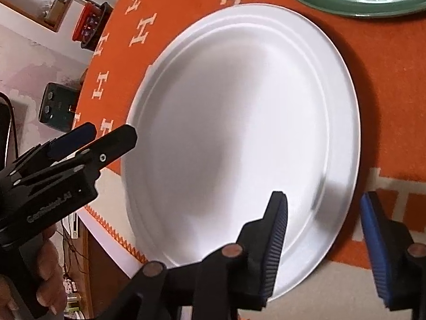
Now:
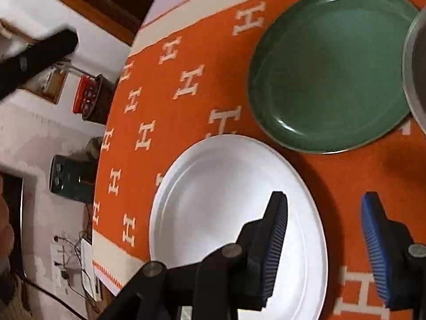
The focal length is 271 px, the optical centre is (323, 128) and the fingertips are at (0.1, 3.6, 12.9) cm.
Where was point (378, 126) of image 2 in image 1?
out of view
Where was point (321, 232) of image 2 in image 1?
[355, 113]
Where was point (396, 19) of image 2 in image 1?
out of view
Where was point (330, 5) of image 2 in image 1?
out of view
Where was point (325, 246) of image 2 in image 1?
[359, 131]
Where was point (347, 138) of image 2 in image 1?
[392, 9]
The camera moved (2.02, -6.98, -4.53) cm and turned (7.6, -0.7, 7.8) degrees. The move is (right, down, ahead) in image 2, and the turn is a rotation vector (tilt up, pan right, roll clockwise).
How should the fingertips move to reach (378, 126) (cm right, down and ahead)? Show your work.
In image 1: out of view, so can't triangulate
Depth ≈ 20.7 cm
Right of the camera = (x − centre x) × depth / focal length = (378 − 323) × 20.7 / 271 = 4.2 cm
Down from the camera = (y − centre y) × depth / focal length = (126 − 128) × 20.7 / 271 = -0.2 cm
Offset = (right, down, depth) − fingertips = (4.2, -0.2, 20.7) − (0.1, 3.6, 12.9) = (4.1, -3.8, 7.8) cm
Is that point where the fingertips would close? no
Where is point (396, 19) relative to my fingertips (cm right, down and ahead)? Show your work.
In image 1: out of view, so can't triangulate
Depth ≈ 23.0 cm
Right of the camera ≈ 6.8 cm
Down from the camera ≈ -10.1 cm
Offset = (right, down, depth) − fingertips = (6.8, -10.1, 23.0) − (0.1, 3.6, 12.9) = (6.7, -13.7, 10.1) cm
Is that point where the fingertips would close? no
